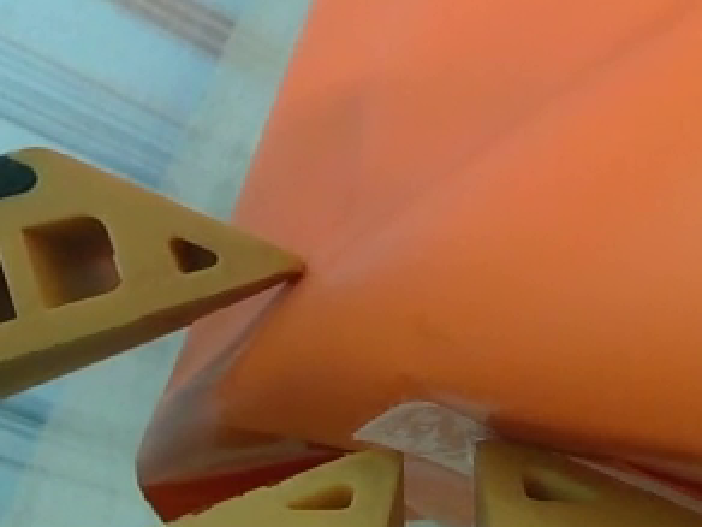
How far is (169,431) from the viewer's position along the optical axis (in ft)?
0.501

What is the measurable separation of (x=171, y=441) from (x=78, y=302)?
3.6 cm

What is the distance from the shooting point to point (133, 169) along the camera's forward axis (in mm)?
682

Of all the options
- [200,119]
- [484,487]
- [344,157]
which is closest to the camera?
[484,487]

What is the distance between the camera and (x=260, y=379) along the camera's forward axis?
0.120 meters

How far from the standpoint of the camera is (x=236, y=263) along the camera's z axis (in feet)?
0.423

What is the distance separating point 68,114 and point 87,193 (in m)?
0.569

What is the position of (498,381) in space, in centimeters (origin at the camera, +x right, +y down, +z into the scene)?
(1.2, 0.9, 7.4)

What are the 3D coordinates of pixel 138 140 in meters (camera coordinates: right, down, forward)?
(-0.150, -0.088, 0.681)

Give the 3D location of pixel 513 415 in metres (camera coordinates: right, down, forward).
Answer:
(0.013, 0.012, 0.077)

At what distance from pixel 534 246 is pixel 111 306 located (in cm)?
7.2

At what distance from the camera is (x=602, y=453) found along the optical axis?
0.255ft

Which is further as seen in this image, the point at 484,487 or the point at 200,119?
the point at 200,119

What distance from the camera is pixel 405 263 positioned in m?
0.085

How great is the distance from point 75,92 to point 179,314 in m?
0.572

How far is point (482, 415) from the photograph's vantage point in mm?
83

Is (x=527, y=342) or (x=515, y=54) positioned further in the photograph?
(x=515, y=54)

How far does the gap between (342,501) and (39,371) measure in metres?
0.061

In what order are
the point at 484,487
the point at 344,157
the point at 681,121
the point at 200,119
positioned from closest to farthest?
the point at 681,121, the point at 484,487, the point at 344,157, the point at 200,119

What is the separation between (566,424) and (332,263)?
0.163 ft

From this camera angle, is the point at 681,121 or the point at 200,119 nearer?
the point at 681,121

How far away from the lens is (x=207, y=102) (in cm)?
63.1

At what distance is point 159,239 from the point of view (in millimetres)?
127
